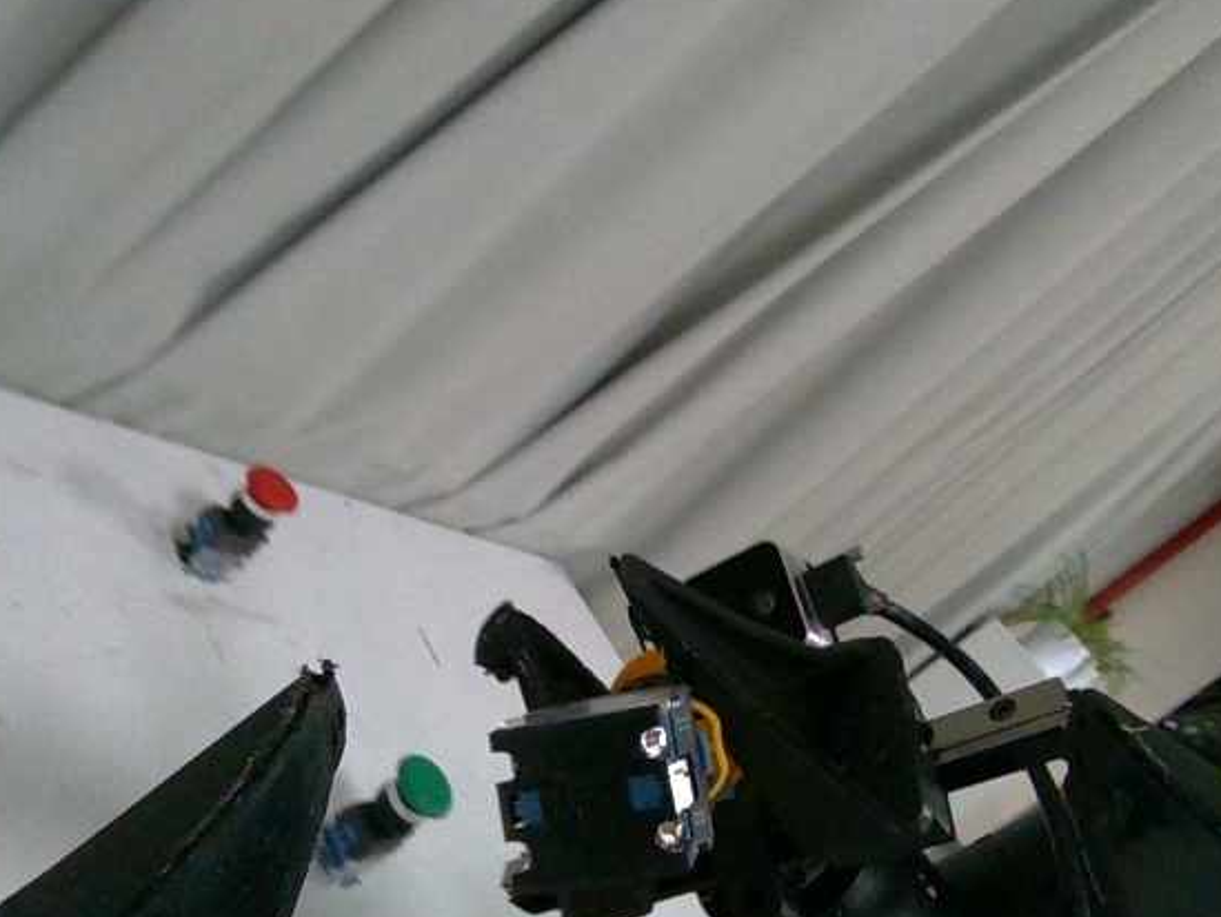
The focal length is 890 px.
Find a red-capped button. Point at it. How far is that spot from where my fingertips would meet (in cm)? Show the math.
Where the fingertips would meet: at (688, 681), depth: about 10.2 cm
Red-capped button: at (245, 511), depth: about 54.8 cm
Forward = object depth - fingertip depth = 54.8 - 10.2 = 44.6 cm
Right of the fingertips: about -23.6 cm
Down from the fingertips: about -1.1 cm
Distance = sqrt(forward^2 + right^2 + down^2) = sqrt(44.6^2 + (-23.6)^2 + (-1.1)^2) = 50.5 cm
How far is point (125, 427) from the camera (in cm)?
60.1
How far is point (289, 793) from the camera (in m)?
0.087
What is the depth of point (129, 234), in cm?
46.1
